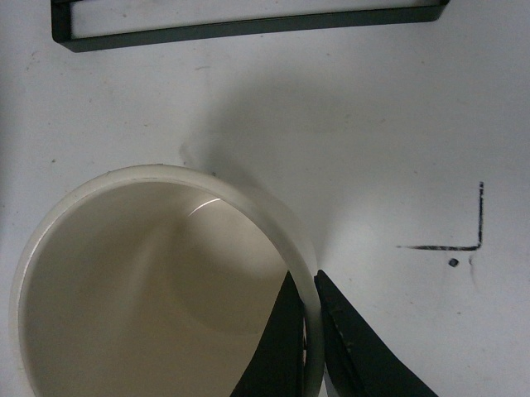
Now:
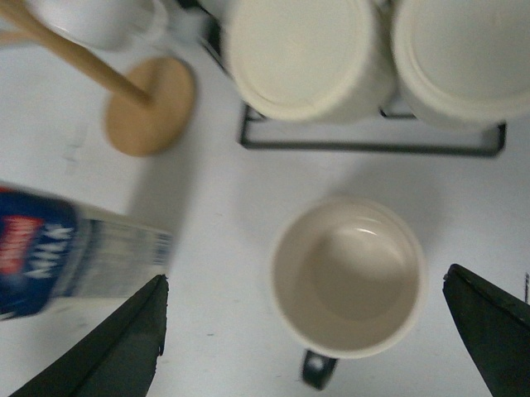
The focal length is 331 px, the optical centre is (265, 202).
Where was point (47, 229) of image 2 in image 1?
out of view
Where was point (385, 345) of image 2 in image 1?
hidden
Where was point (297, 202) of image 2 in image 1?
[164, 124]
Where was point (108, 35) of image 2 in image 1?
out of view
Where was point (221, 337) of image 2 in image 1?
hidden
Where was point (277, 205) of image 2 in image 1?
[135, 134]
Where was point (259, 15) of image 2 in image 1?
out of view
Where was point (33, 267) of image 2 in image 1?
out of view
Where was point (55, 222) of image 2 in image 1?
out of view
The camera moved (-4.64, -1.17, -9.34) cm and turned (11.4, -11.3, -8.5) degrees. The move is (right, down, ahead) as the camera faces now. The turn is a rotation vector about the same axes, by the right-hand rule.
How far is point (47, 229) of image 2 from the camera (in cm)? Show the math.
Match in image 1: out of view, so can't triangulate
Estimated depth ~ 20.8 cm
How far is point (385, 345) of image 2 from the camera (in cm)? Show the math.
Match in image 1: hidden, so can't triangulate
Estimated depth ~ 18.1 cm
